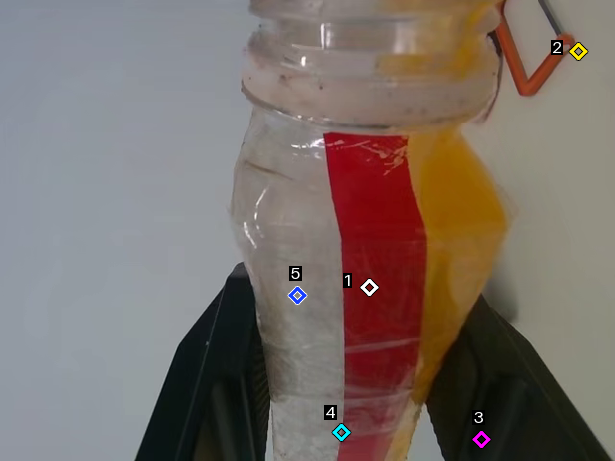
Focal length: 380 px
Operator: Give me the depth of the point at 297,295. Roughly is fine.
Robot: 6 cm
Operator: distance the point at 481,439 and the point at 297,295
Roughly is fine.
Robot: 4 cm
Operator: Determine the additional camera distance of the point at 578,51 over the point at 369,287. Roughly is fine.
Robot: 27 cm
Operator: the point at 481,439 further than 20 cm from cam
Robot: no
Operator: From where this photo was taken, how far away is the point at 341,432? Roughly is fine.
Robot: 8 cm
